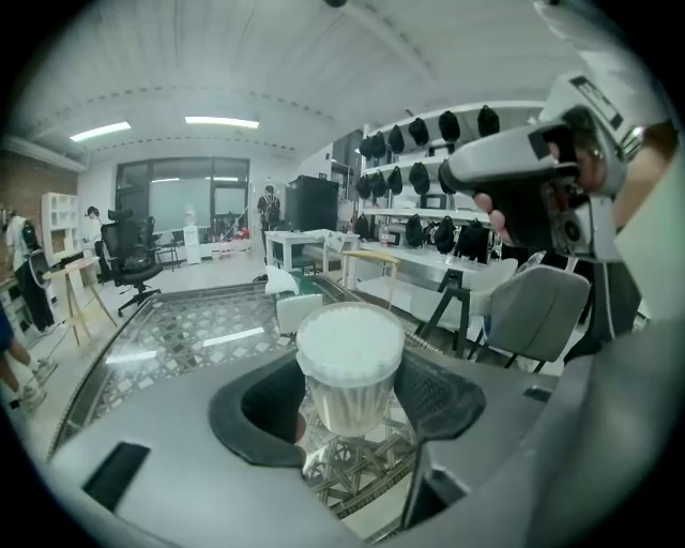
Input: What's the distance to the surface at x=359, y=225 from the camera position in cm? Digits only.
Output: 169
Input: What's the distance to the surface at x=416, y=176 from the camera position in cm? Digits only.
Output: 110
Input: What's the distance to the surface at x=412, y=341 from the camera position in cm? Digits only.
Output: 29
Input: What's the distance to the surface at x=213, y=256 from the camera position in cm? Digits only.
Output: 323
Input: What's the distance to the surface at x=231, y=163 from the camera position in cm? Digits only.
Output: 316
Input: What's the distance to the surface at x=294, y=143 from the camera position in cm? Digits only.
Output: 337
